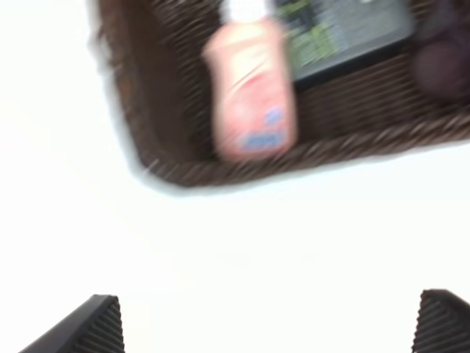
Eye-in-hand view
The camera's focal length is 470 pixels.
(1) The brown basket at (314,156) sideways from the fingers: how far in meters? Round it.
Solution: right 0.03
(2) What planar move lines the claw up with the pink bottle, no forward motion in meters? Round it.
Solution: left 0.01 and up 0.01
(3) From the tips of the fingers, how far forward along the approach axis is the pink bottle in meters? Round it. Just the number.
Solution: 0.21
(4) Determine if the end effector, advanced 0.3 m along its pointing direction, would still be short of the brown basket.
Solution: no
